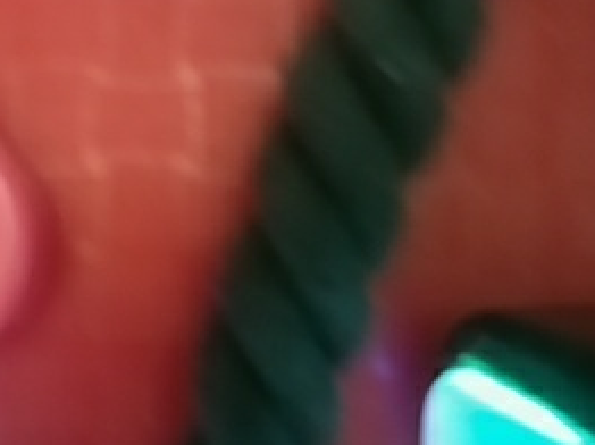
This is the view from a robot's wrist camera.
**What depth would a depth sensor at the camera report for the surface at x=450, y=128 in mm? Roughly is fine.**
approx. 78 mm

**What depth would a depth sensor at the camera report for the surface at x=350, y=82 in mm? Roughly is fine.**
approx. 76 mm

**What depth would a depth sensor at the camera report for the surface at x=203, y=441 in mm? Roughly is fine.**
approx. 73 mm

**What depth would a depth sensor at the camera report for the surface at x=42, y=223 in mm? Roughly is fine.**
approx. 73 mm

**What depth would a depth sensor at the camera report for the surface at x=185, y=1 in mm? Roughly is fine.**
approx. 75 mm

